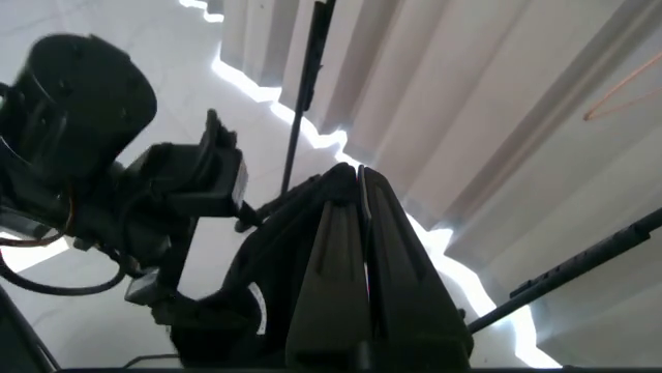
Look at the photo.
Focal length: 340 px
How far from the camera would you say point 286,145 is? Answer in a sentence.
That's 1.44 metres.
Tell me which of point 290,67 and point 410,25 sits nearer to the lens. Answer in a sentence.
Point 410,25 is closer.
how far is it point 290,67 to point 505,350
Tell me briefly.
Somewhere around 1.36 metres.
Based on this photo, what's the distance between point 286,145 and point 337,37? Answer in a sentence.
The distance is about 0.48 metres.
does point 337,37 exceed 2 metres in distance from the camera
no
